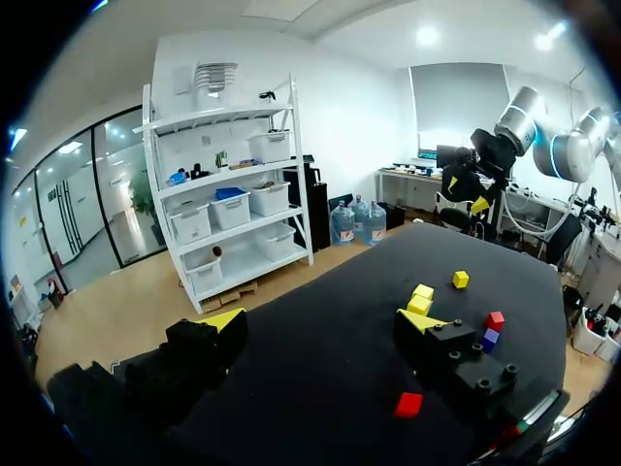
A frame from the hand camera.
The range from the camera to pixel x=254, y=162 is 1.37 metres.
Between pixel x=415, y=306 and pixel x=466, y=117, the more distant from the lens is pixel x=466, y=117.
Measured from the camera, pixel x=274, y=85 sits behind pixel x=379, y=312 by 1.15 metres.
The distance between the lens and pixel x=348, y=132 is 2.22 metres.
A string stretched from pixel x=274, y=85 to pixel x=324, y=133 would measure 0.77 metres.
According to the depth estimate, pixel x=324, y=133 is 2.04 metres from the camera.
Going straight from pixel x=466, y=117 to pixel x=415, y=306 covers 3.08 metres.
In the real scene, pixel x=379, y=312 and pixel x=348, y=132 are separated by 2.32 metres, point to point.
